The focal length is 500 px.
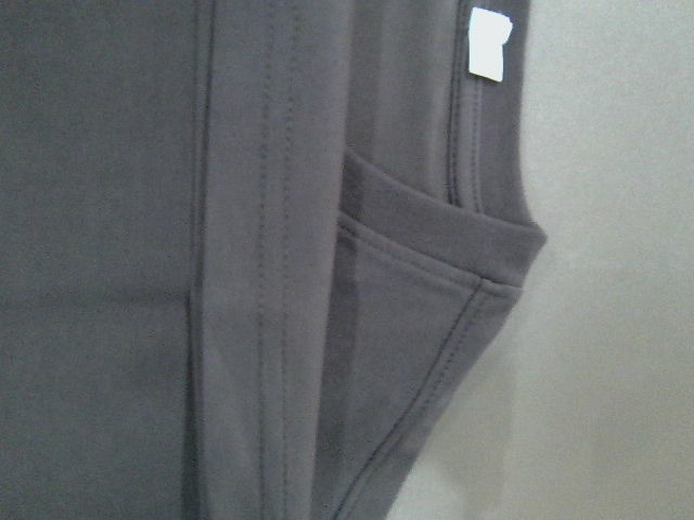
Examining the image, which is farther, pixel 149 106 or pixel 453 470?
pixel 453 470

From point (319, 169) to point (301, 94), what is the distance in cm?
2.0

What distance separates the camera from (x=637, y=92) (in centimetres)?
16.2

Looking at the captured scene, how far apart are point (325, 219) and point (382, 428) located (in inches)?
2.48

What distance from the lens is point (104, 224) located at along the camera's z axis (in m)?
0.13

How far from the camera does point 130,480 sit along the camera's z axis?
0.13 metres

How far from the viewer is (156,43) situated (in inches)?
5.04

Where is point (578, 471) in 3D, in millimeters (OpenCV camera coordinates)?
(76, 71, 165)

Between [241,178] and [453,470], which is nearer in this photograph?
[241,178]

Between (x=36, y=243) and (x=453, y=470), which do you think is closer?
(x=36, y=243)

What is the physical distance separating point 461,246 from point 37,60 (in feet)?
0.40

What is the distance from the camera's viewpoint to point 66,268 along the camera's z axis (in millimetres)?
126

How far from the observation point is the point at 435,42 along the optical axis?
14.3 cm

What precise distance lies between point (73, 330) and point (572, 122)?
0.16 meters

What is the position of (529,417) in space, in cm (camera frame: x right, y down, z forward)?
(5.8, 5.1, 16.0)

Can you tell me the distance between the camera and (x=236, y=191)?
0.432 ft

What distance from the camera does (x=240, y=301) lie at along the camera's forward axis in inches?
5.22

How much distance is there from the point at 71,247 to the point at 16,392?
0.128 ft

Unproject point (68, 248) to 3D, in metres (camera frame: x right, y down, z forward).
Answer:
(-0.070, -0.002, 0.126)

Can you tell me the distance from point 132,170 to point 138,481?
82 millimetres

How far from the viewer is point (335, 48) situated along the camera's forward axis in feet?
0.43
